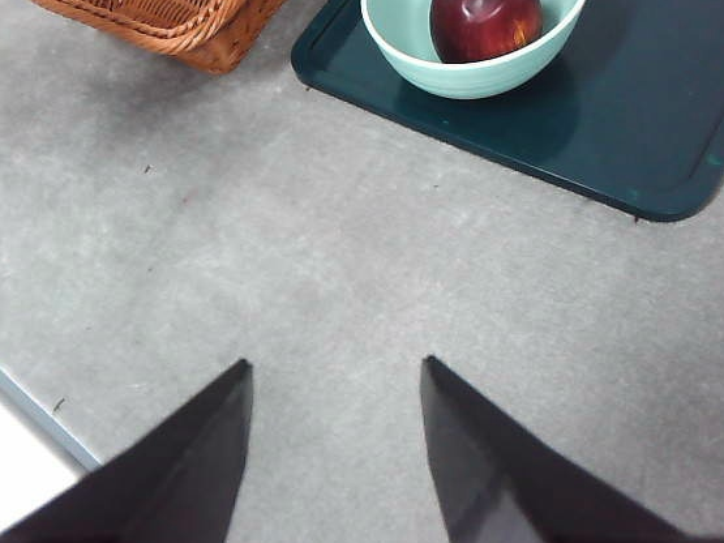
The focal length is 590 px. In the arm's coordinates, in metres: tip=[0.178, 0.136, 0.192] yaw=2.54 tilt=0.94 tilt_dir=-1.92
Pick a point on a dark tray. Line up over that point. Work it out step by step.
Dark tray: at (629, 123)
Going straight down, the gripper lands at: (453, 489)
Offset right in the image ≈ 0.110 m
Offset up in the image ≈ 0.177 m
Image right, in the arm's axes = (cos(yaw), sin(yaw)) = (cos(2.54), sin(2.54)) = (-0.824, 0.566)
Image up, in the arm's axes = (-sin(yaw), cos(yaw)) = (-0.566, -0.824)
Move = offset right · image right + offset up · image up = 0.110 · (-0.824, 0.566) + 0.177 · (-0.566, -0.824) = (-0.191, -0.084) m
New position = tip + move = (0.178, 0.136) + (-0.191, -0.084) = (-0.013, 0.052) m
Distance to move = √((-0.191)² + (-0.084)²) = 0.209 m
Lined up already (within 0.02 m)? 0.209 ≥ 0.02, so no
